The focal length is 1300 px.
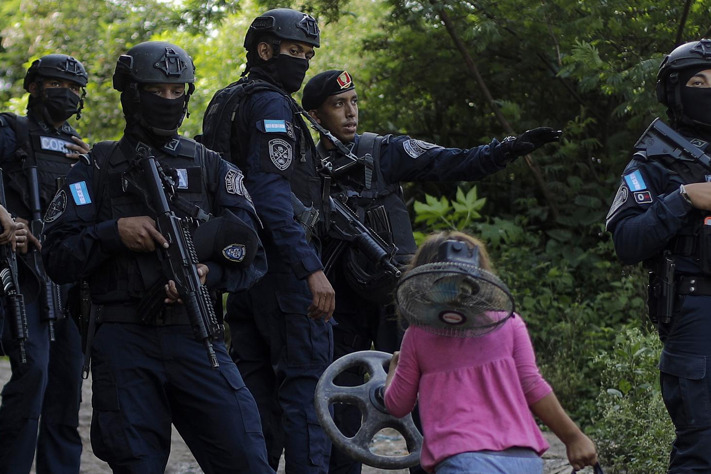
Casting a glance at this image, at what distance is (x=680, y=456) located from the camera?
4800 mm

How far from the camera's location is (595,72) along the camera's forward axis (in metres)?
9.25

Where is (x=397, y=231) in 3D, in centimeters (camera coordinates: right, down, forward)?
(19, -2, 604)

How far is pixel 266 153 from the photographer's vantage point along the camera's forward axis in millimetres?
5561

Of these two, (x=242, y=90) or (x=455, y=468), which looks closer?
(x=455, y=468)

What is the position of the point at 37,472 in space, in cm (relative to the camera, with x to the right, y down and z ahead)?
(-184, 136, 742)

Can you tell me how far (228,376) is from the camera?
4.76m

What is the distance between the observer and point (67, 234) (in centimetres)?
476

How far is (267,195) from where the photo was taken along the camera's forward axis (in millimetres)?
5487

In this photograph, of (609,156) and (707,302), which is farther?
(609,156)

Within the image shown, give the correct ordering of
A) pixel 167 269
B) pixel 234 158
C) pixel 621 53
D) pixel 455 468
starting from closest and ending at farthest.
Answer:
1. pixel 455 468
2. pixel 167 269
3. pixel 234 158
4. pixel 621 53

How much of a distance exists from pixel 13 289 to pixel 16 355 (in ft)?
1.26

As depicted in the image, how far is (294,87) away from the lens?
588 cm

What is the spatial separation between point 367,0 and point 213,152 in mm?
9414

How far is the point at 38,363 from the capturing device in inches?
254

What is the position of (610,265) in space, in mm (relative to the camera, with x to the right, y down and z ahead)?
(1932, 220, 9849)

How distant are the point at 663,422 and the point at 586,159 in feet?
11.5

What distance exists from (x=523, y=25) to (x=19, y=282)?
5090 millimetres

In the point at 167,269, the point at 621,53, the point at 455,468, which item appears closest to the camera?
the point at 455,468

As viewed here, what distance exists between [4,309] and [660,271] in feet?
10.4

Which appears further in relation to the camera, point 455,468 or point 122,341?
point 122,341

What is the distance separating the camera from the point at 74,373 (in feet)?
22.5

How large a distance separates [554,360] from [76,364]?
11.7 ft
